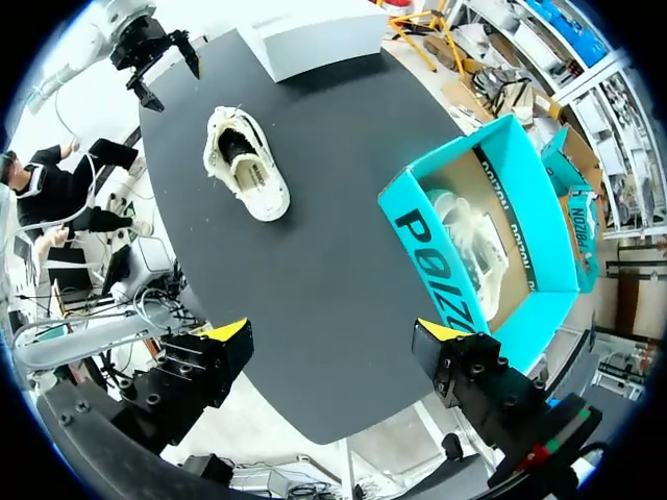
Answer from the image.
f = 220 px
| point (x=170, y=118) z-depth | 375 millimeters |
| point (x=246, y=73) distance from lens | 386 millimeters |
| point (x=246, y=422) distance from viewpoint | 1043 millimeters |
| depth order point (x=231, y=160) vs point (x=181, y=293) - farther | point (x=181, y=293) |
| camera-nearest of point (x=298, y=349) and point (x=156, y=314) | point (x=298, y=349) |
| point (x=170, y=118) to point (x=231, y=160) straight line | 336 millimeters |
| point (x=246, y=422)–point (x=246, y=73) distance | 1787 millimeters |
